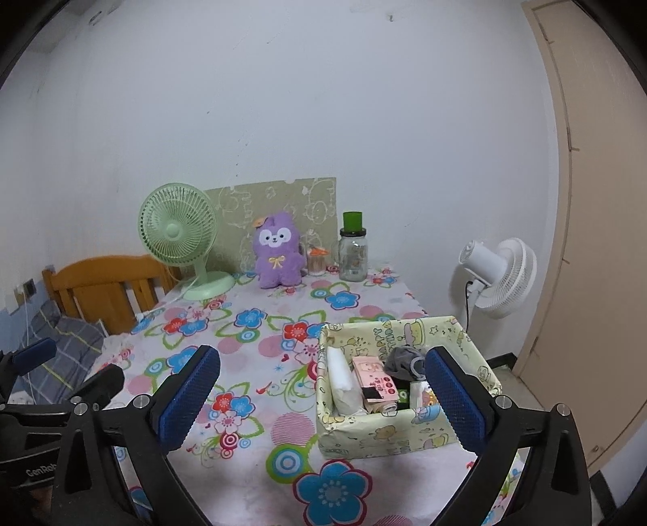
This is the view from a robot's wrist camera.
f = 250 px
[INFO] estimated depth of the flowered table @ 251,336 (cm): 47.8
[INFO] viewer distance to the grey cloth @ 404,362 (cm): 27.7
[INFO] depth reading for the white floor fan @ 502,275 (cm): 64.6
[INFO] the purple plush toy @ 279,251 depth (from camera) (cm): 66.9
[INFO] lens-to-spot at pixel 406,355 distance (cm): 29.1
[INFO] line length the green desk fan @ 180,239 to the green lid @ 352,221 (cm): 43.7
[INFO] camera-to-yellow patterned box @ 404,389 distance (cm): 28.8
